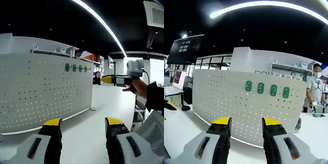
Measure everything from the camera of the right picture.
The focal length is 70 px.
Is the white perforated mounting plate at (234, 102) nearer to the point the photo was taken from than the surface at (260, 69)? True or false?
true
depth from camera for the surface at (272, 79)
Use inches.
~10.6in
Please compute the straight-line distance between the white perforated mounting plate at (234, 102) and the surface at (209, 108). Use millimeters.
~203mm
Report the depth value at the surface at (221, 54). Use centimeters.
~413.5cm
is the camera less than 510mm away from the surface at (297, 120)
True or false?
true
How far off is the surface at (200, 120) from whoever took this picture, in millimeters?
~397mm
